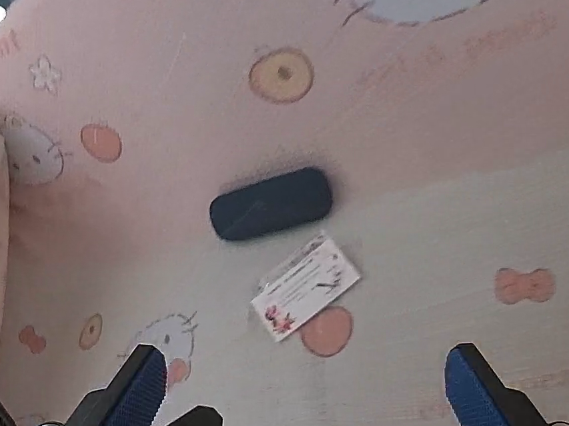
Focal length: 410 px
Question: Is the case @ (271, 204) narrower than 20 cm or not? True or false?
Answer: True

Question: As the camera sees it, how much left or right, up or down, and forward or back does the card @ (305, 287) need to travel to get to the case @ (271, 204)?
Answer: 3.9 cm to the left, then 9.0 cm up, then 4.2 cm forward

